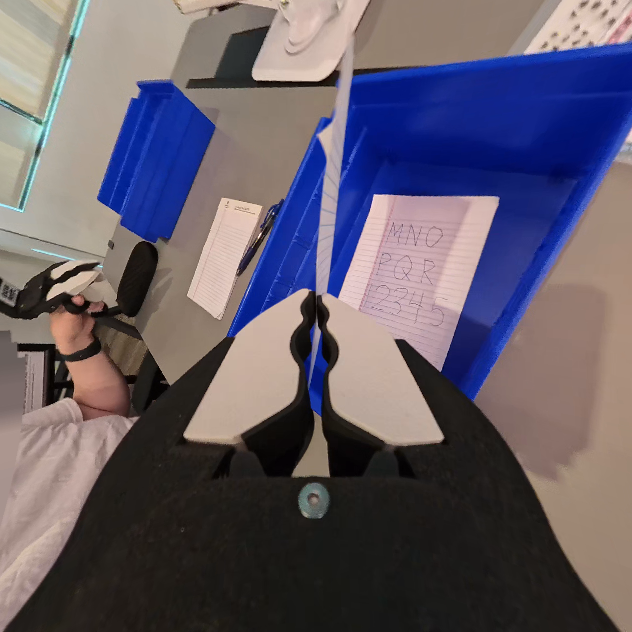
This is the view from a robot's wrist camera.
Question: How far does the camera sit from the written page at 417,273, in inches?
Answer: 10.8 inches.

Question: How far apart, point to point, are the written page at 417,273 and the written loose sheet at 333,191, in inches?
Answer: 7.5 inches.

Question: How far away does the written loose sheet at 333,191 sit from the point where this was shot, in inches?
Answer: 4.3 inches.

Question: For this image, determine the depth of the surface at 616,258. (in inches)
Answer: 7.7 inches.

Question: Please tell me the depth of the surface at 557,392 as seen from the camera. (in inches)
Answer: 8.0 inches.

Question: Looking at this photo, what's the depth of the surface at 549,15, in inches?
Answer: 9.6 inches.

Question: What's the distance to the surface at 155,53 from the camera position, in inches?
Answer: 88.0 inches.

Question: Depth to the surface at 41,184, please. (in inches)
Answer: 84.3 inches.

